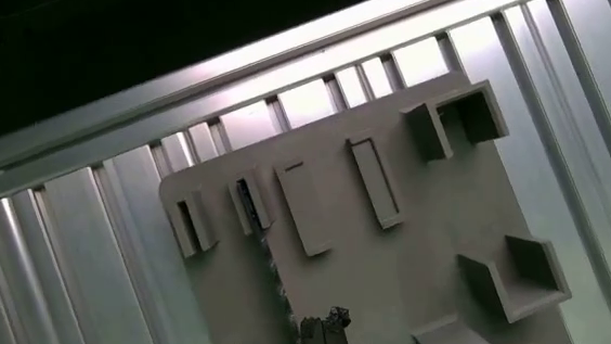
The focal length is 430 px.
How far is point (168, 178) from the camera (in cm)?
26.6
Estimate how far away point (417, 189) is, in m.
0.27
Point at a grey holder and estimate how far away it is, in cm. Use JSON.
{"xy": [527, 284], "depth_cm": 24.9}
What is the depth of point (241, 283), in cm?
26.4
